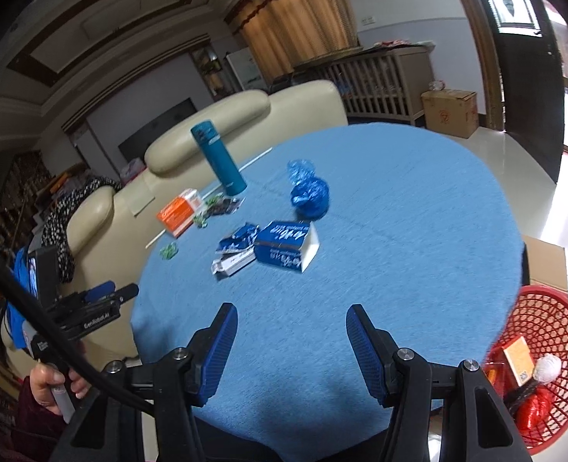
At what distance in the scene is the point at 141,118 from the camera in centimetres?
335.3

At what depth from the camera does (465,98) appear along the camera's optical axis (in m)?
1.27

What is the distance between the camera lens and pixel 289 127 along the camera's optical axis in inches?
35.09

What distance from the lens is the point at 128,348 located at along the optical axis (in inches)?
39.41

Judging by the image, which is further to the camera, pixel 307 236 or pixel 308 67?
pixel 308 67

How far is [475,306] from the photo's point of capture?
182 millimetres

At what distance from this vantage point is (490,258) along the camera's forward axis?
0.686ft

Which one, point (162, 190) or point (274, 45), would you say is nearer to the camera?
point (162, 190)

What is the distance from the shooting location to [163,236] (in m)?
0.64

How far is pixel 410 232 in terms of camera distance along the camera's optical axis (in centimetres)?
30.0

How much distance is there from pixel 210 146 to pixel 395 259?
19.40 inches

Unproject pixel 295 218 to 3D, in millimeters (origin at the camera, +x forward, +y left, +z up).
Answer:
(435, -20, 23)

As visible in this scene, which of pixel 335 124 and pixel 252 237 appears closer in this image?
pixel 252 237

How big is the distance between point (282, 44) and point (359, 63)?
1986mm

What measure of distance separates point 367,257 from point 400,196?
0.14 metres

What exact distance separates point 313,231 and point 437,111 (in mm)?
2029

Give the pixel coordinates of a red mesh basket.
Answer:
[547,366]

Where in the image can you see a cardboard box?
[547,262]

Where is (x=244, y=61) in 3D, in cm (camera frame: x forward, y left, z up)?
(355.9, 74.5, 318.7)
